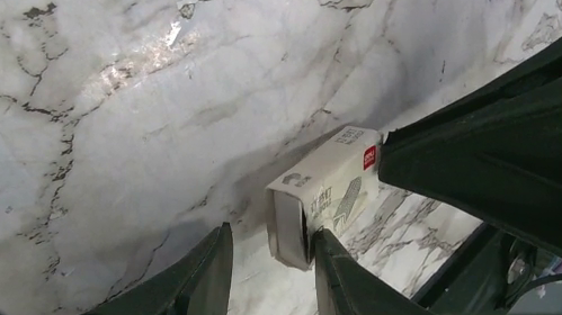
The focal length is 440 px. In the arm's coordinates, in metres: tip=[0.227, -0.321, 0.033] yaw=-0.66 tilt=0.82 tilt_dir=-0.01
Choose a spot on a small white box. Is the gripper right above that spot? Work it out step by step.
Small white box: pixel (324, 192)
Where the gripper would land: (262, 231)
Offset right in the picture: about 0.019 m
Offset up in the picture: about 0.013 m
Picture right, in the arm's axes = (cos(yaw), sin(yaw)) = (cos(-0.66), sin(-0.66)) = (0.790, -0.613)
Picture up, in the arm's axes = (-sin(yaw), cos(yaw)) = (0.613, 0.790)
Move = offset right * picture right + offset up * picture up = 0.019 * (0.790, -0.613) + 0.013 * (0.613, 0.790) = (0.023, -0.001) m
Goal = tip + move = (0.227, -0.321) + (0.023, -0.001) = (0.250, -0.322) m
Distance to move = sqrt(0.023^2 + (-0.001)^2) = 0.023 m
Lined up (within 0.02 m)? 0.023 >= 0.02, so no
